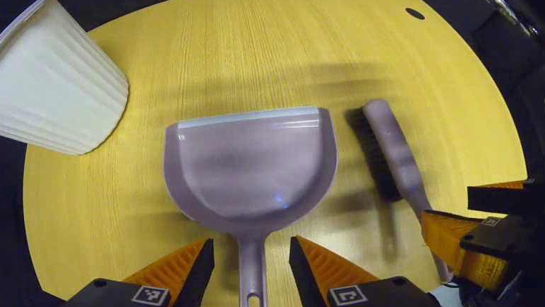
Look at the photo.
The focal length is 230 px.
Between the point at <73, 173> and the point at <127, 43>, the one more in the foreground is the point at <73, 173>.
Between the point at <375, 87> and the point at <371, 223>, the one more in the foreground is the point at <371, 223>.
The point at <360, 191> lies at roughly 240 millimetres from the camera.
